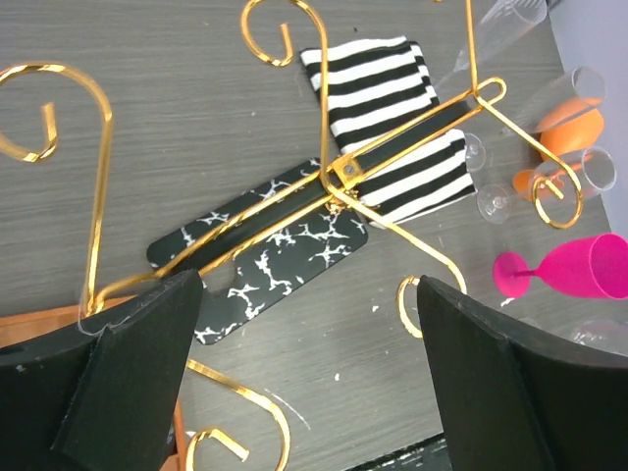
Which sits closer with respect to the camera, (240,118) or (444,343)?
(444,343)

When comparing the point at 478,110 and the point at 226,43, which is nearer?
the point at 478,110

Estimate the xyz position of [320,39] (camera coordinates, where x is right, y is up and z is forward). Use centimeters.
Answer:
(0.9, 30.2, 58.6)

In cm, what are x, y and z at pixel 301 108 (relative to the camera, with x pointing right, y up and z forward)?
(-1.8, 18.8, 56.0)

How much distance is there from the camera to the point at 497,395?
8.6cm

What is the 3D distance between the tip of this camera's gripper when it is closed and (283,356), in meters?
0.371

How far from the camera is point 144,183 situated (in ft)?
1.563

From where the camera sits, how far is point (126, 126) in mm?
481

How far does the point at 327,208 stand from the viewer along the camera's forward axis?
525mm

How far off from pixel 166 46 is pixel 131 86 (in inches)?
3.01

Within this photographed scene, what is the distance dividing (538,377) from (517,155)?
70.5 cm

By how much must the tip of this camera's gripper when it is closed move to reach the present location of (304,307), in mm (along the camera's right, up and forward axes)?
(-11, -77, 362)

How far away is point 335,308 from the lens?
0.525 metres

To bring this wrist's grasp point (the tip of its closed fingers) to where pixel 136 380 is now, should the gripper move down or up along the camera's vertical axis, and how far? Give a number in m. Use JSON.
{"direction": "down", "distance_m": 0.019}

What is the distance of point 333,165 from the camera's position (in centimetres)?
24.3

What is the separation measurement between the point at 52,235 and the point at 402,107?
514 millimetres

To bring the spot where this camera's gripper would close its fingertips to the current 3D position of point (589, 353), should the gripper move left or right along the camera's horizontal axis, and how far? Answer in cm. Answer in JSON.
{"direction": "right", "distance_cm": 5.6}

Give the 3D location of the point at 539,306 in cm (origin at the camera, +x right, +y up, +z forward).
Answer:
(37.3, -11.5, 63.2)

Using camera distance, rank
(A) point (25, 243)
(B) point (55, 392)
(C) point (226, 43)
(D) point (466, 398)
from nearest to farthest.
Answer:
(B) point (55, 392) < (D) point (466, 398) < (A) point (25, 243) < (C) point (226, 43)

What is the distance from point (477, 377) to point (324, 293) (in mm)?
430

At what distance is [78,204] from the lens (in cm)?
44.9

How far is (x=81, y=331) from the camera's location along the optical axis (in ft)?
0.284

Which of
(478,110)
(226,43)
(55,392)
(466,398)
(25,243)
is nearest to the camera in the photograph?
(55,392)

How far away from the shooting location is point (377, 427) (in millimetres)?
514

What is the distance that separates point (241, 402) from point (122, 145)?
351 millimetres

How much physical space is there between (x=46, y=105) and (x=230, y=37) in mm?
254

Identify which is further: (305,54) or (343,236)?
(305,54)
